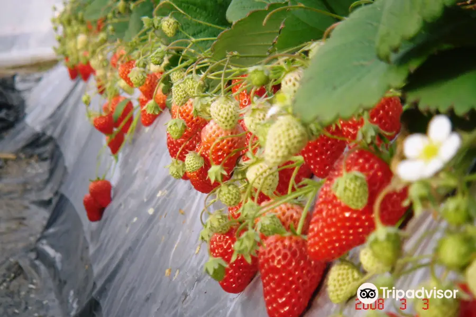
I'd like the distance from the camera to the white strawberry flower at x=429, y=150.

27.9 cm.

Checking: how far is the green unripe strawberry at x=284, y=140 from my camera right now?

32.8 cm.

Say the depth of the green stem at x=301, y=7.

44.1 cm.

